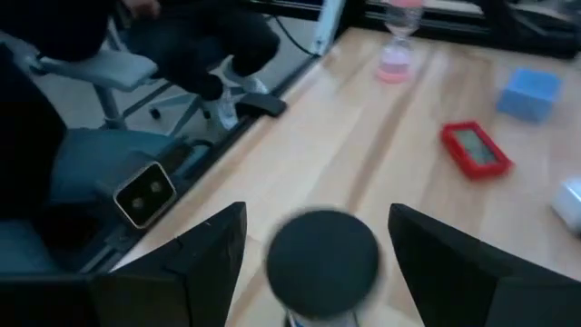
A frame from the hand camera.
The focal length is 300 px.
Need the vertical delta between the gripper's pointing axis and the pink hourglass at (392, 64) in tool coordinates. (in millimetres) up: 43mm
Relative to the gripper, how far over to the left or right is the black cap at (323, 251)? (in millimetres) right: 2mm
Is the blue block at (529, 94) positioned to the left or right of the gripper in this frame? right
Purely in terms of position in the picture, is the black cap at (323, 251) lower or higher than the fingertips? lower
